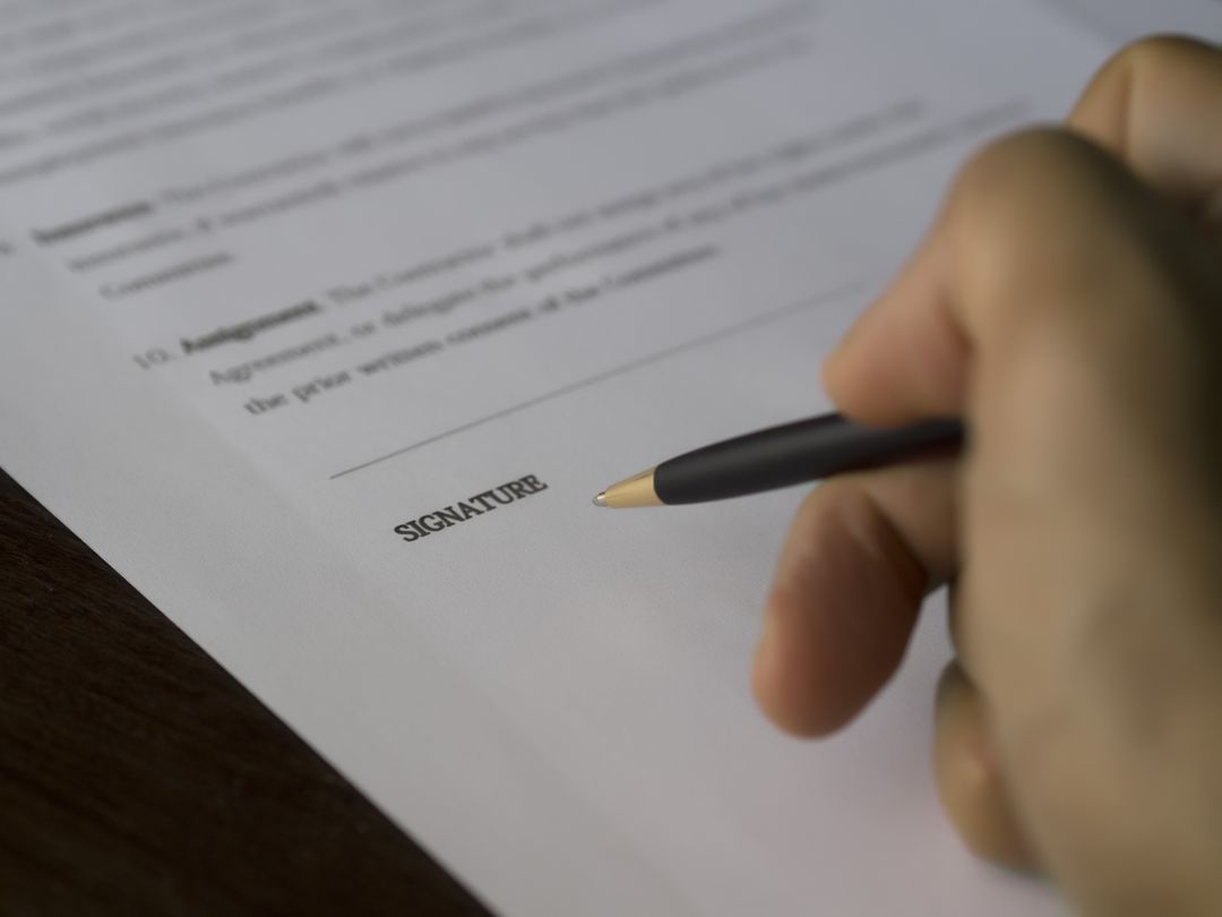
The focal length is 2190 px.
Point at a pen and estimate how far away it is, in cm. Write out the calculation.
Location: (777, 461)
Edges: (594, 498), (961, 425)
Size in pixels = √((961 − 594)² + (498 − 425)²) = 374 px
True size ≈ 4.8 cm
Depth = focal length × true size ÷ size in pixels = 2190 × 4.8 ÷ 374 = 28.1 cm
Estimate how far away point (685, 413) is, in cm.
33.3
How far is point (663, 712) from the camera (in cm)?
28.1
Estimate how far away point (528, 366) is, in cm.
34.2
